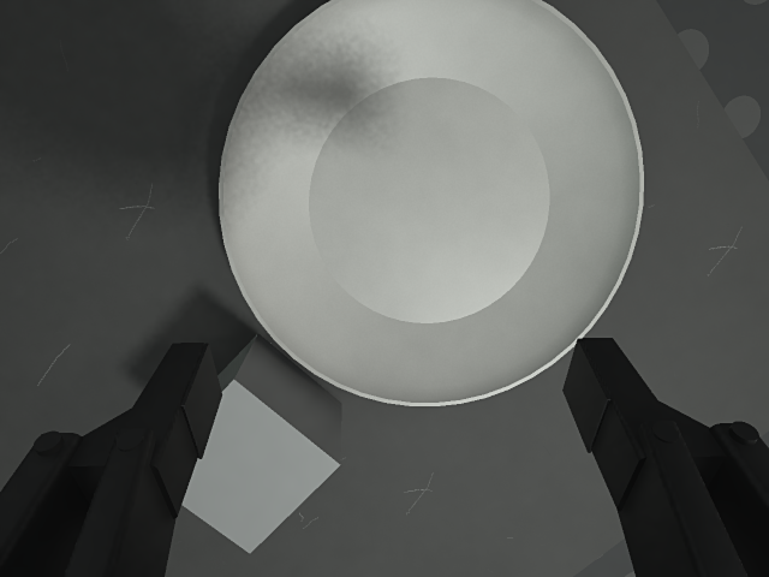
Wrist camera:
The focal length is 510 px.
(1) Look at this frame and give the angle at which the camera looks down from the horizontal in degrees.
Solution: 76
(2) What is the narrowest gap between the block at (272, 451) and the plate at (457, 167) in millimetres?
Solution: 9
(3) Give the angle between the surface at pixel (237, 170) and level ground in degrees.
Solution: 33
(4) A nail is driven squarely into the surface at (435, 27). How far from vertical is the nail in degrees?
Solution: 23
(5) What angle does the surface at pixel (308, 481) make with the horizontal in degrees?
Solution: 0
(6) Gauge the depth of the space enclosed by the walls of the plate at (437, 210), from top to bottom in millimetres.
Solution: 18
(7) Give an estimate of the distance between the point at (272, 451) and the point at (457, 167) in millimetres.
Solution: 158
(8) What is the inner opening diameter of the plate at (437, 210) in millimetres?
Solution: 196
